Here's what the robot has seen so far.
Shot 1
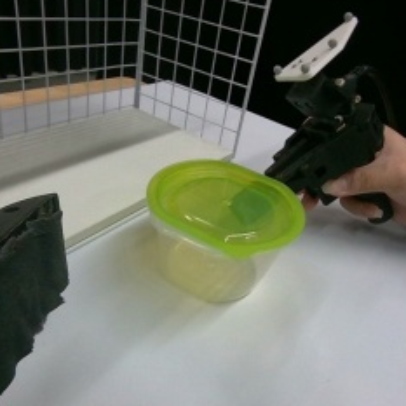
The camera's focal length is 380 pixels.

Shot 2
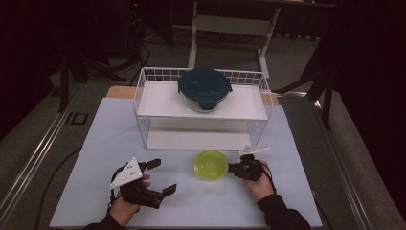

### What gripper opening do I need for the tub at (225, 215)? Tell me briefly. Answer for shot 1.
Something like 10 centimeters.

